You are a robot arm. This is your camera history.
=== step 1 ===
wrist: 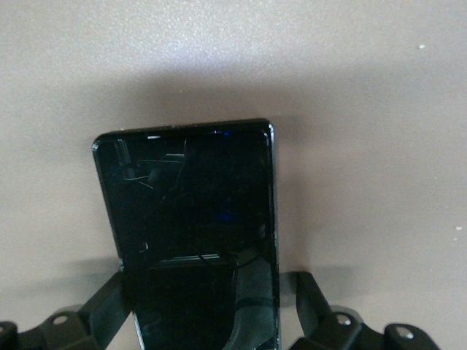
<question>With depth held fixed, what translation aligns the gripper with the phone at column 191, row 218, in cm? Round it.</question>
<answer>1 cm left, then 5 cm up</answer>
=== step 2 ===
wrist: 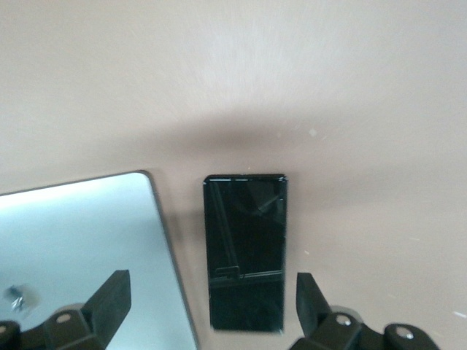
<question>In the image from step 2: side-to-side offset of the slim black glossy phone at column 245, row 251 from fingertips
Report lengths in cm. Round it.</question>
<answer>2 cm right</answer>
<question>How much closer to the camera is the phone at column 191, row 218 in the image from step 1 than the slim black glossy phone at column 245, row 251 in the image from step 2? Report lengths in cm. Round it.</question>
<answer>13 cm</answer>
